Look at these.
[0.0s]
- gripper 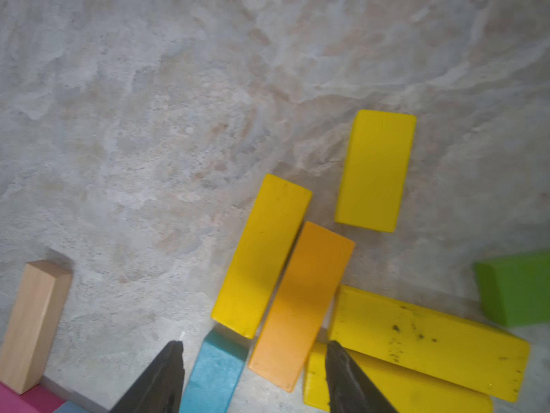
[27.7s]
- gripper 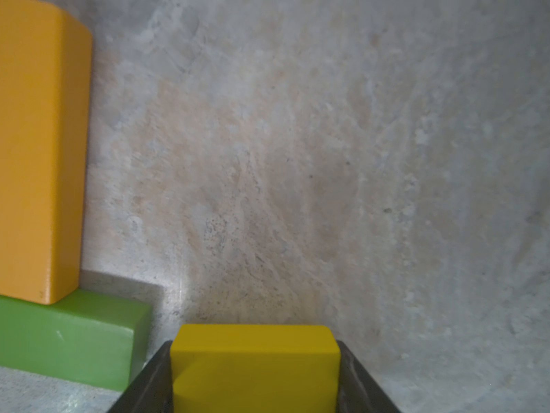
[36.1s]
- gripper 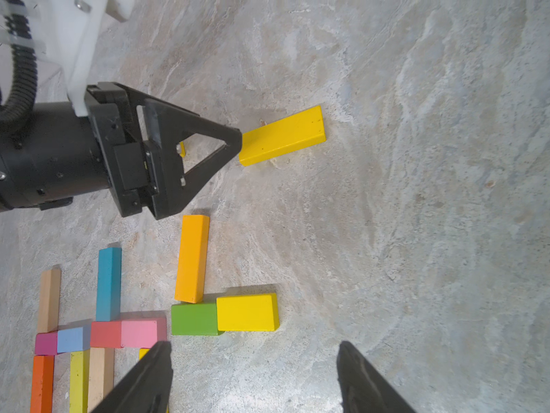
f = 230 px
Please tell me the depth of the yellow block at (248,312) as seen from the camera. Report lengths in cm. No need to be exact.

about 21 cm

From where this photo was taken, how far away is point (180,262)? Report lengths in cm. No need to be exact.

about 25 cm

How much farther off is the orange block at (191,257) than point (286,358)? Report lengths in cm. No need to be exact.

about 4 cm

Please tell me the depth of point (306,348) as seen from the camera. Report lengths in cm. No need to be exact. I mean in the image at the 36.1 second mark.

about 21 cm

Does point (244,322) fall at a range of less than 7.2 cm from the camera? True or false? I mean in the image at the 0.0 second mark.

false

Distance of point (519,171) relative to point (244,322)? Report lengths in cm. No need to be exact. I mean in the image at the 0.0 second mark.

about 18 cm

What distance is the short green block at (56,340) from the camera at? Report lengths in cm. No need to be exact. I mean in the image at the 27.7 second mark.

about 8 cm

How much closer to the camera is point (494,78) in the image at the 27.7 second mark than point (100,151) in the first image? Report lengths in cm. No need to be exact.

8 cm

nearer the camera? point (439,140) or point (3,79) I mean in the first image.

point (439,140)

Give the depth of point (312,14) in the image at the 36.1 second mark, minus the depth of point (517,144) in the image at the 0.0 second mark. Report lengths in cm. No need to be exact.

12 cm

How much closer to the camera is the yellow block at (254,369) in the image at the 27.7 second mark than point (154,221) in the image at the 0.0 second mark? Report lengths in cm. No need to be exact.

9 cm

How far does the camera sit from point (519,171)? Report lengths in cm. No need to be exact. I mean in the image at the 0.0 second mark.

about 15 cm

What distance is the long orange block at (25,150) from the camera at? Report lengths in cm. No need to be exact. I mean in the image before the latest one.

about 7 cm

